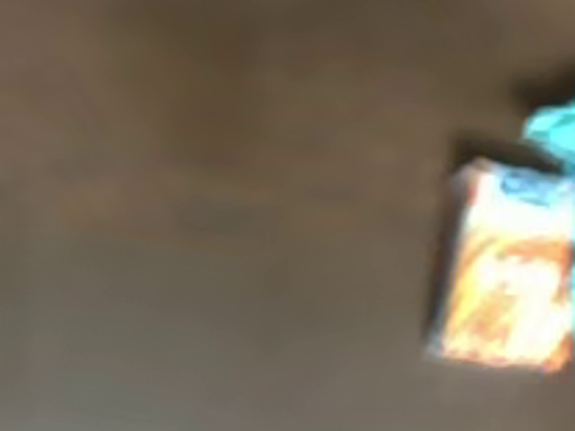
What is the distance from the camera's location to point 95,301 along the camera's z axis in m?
0.353

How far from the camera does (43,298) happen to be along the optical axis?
0.351 metres

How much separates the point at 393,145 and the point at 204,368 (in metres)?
0.117

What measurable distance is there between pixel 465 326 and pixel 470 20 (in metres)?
0.138

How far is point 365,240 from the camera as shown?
1.204ft

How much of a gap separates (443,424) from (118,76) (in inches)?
7.43

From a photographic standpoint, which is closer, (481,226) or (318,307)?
(481,226)

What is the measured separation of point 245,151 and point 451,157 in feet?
0.281

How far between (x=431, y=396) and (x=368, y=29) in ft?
0.508

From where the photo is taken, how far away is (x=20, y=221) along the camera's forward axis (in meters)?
0.355

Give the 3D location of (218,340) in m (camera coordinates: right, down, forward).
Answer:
(-0.025, 0.048, 0.356)

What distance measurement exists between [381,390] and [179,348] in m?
0.080

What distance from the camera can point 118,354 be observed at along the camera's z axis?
1.152 ft

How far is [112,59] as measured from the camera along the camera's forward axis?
1.207ft

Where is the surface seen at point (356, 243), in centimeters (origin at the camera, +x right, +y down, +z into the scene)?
(2.9, 1.1, 36.7)

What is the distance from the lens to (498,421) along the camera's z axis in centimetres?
36.2

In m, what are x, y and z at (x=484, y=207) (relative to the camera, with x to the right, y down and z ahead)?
(0.076, -0.003, 0.340)

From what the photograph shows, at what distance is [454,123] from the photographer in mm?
379

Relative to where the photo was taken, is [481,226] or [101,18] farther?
[101,18]

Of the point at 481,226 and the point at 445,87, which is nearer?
the point at 481,226

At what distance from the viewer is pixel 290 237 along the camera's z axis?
1.195 feet
